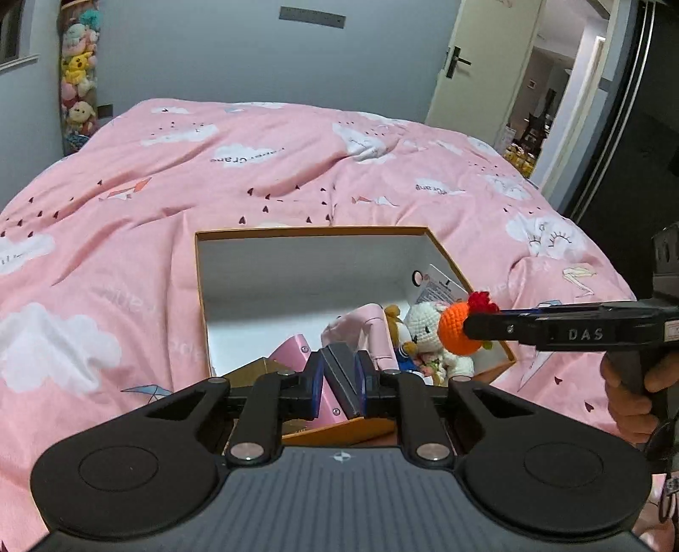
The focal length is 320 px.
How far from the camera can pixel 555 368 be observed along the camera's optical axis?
0.357 meters

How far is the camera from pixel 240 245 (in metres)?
0.332

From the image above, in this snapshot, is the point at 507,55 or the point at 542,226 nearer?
the point at 542,226

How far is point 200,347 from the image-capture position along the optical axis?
13.08 inches

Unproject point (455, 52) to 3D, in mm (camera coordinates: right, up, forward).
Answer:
(801, 1625, 1683)

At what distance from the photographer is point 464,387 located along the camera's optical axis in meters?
0.089

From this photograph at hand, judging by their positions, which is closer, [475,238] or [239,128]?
[475,238]

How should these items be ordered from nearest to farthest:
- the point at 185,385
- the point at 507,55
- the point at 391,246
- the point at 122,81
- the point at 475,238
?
the point at 185,385 < the point at 391,246 < the point at 475,238 < the point at 122,81 < the point at 507,55

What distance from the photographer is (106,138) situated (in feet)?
2.104

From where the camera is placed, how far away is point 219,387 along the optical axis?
0.091 meters

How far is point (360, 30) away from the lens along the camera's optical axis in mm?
1584

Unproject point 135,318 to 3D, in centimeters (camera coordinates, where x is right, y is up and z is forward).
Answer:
(-21.3, -3.7, 27.8)

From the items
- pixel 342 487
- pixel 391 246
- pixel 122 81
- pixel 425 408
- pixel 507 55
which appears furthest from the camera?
pixel 507 55

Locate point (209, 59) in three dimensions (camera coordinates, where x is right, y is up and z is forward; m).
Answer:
(-0.820, 1.389, 1.474)

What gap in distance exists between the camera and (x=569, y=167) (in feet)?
5.660

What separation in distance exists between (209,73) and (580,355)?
2.190 m

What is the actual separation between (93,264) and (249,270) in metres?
0.200

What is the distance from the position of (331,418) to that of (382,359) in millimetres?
76

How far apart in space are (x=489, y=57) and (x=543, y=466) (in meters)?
2.628

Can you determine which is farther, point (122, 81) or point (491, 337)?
point (122, 81)

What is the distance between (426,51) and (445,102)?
41.5 centimetres

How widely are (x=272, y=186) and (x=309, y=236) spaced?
25.7 centimetres

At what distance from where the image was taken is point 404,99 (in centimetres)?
198.2
